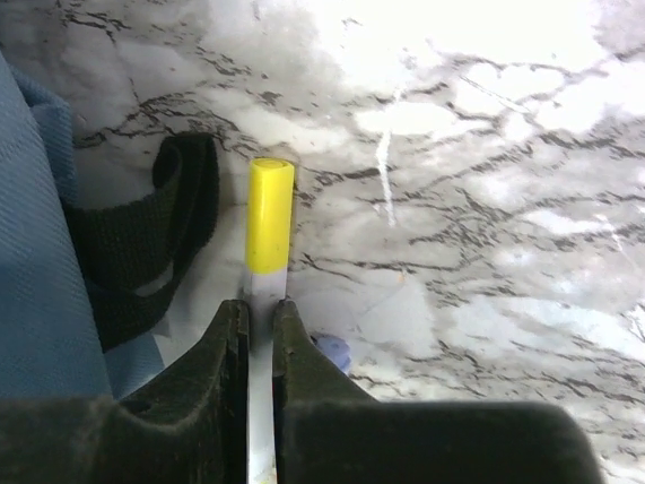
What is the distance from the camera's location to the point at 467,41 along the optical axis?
117mm

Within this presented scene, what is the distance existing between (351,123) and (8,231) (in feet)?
0.273

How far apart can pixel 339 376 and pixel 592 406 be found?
0.102 meters

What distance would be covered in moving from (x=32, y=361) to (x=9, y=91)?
5.5cm

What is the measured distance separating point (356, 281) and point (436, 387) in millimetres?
44

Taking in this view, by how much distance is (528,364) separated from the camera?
0.148 metres

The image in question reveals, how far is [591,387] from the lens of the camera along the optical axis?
0.484 ft

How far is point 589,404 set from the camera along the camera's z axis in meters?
0.150

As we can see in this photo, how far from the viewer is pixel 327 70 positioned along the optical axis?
12.4 centimetres

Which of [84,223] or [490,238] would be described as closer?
[84,223]

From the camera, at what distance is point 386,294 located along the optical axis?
0.146 metres

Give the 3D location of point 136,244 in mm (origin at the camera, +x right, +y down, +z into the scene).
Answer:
(-44, 1, 112)

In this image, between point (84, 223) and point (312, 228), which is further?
point (312, 228)

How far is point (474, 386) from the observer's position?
0.153 metres

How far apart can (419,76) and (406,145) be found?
1.7 centimetres

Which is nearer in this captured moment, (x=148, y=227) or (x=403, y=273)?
(x=148, y=227)

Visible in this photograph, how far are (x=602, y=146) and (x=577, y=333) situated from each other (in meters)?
0.052

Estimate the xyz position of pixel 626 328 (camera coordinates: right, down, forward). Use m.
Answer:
(0.082, 0.024, 0.139)

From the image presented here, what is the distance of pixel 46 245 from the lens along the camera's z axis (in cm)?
9.4

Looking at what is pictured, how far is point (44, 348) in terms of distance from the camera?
10.0cm

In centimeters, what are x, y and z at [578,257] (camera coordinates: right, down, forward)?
(6.7, 0.4, 13.3)
